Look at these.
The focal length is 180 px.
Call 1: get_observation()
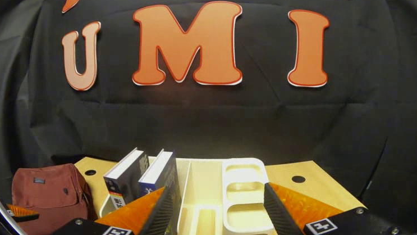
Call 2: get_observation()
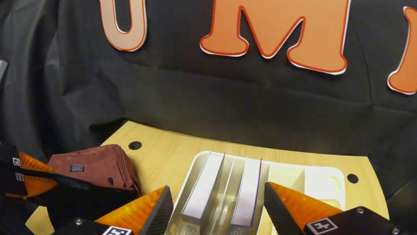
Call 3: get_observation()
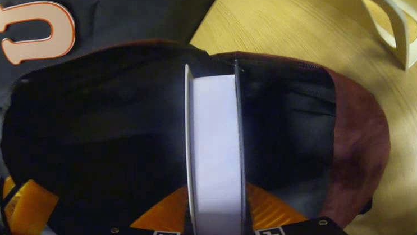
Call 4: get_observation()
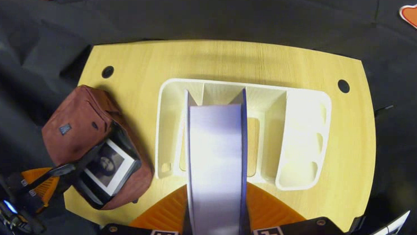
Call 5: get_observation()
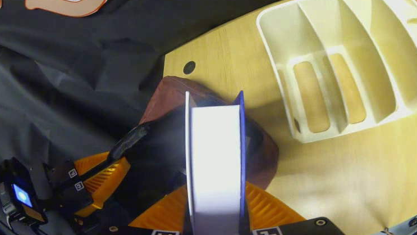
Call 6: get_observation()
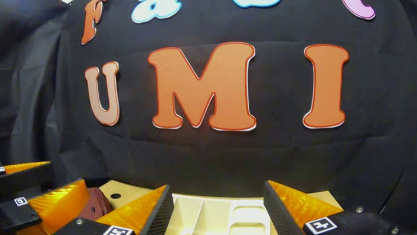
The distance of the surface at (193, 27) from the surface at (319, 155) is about 71 cm.
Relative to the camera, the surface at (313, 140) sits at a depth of 56 cm.
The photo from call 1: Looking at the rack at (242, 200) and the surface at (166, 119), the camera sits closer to the rack at (242, 200).
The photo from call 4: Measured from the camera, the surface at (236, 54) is 56 cm away.
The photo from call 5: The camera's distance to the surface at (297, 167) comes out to 35 cm.
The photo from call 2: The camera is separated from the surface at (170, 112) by 64 cm.
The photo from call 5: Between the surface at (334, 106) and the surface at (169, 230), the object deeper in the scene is the surface at (334, 106).
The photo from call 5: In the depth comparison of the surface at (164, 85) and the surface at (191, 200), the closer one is the surface at (191, 200).
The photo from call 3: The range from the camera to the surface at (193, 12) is 43 cm.
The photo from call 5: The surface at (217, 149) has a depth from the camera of 11 cm.
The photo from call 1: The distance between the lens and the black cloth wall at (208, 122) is 61 cm.
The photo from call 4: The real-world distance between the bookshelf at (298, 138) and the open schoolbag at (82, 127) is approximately 55 cm.
